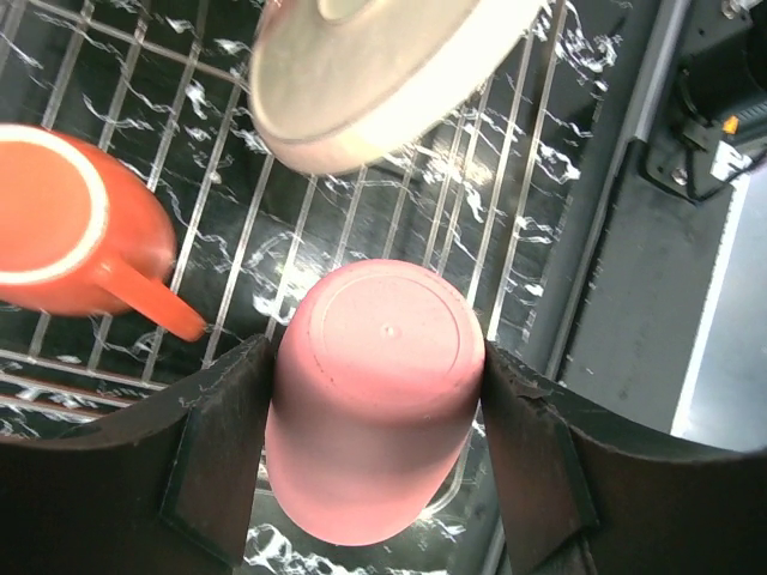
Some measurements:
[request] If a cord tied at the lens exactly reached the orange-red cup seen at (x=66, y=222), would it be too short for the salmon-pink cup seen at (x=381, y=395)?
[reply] no
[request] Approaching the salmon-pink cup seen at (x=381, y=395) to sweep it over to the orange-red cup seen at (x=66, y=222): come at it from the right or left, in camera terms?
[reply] right
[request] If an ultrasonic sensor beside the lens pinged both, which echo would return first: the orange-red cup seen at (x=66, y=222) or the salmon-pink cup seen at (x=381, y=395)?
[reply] the salmon-pink cup
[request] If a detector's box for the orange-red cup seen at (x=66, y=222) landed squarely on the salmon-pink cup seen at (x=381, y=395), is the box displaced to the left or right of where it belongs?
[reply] right
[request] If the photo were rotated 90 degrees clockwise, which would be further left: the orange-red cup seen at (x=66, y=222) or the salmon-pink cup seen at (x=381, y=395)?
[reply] the salmon-pink cup
